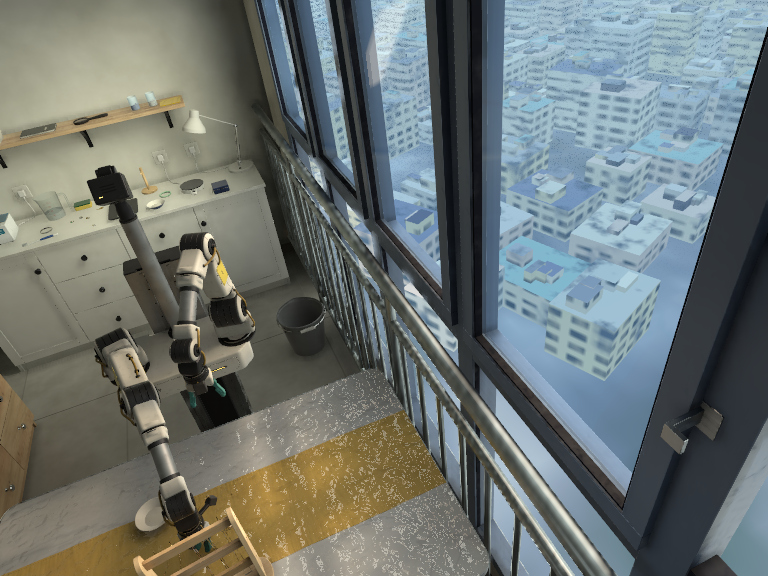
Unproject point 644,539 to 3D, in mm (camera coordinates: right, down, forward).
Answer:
(463, 447, 931)

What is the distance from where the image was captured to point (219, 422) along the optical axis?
2.21m

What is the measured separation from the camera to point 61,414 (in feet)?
9.82

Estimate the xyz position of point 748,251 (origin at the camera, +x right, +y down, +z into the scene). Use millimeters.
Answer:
(385, -39, 553)

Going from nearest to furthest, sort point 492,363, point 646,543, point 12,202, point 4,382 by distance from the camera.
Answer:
1. point 646,543
2. point 492,363
3. point 4,382
4. point 12,202

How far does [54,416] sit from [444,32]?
306.2 centimetres

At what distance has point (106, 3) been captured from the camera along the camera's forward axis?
9.309 ft

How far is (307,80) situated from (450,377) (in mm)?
1488

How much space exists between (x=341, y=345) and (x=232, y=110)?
167.2 cm

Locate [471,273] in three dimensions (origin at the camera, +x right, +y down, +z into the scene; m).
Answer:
(0.207, -0.034, 1.237)

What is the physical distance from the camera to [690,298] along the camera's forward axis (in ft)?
2.11

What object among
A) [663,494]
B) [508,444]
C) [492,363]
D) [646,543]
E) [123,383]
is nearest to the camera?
[663,494]

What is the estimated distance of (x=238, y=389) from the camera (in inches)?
84.64

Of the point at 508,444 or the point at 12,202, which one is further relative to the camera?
the point at 12,202

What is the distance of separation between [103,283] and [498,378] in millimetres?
2772

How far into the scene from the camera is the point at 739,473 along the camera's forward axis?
0.69 m

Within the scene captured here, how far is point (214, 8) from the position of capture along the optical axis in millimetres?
3042

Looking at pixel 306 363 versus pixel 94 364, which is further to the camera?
pixel 94 364

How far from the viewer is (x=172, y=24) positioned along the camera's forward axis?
300.5 cm

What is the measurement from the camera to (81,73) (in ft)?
9.72

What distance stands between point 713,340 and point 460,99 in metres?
0.63

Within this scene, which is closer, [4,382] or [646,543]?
[646,543]

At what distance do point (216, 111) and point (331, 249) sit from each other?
1514mm
